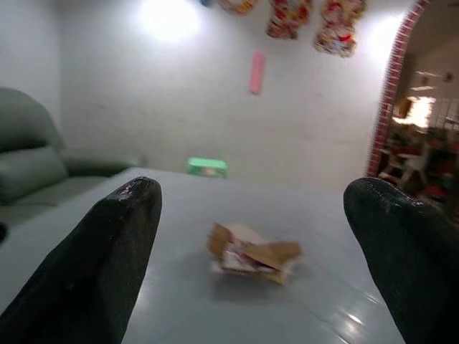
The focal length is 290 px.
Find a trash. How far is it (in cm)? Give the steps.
Pixel: (241, 251)
Edges: (208, 243), (295, 261)
Apparent size = √((295 - 208)² + (261 - 243)²) = 89 px
Real size ≈ 14.3 cm
Distance = focal length × real size / apparent size = 290 × 14.3 / 89 = 46.6 cm
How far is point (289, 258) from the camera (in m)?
0.47
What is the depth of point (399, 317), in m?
0.07
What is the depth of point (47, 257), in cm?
6.9
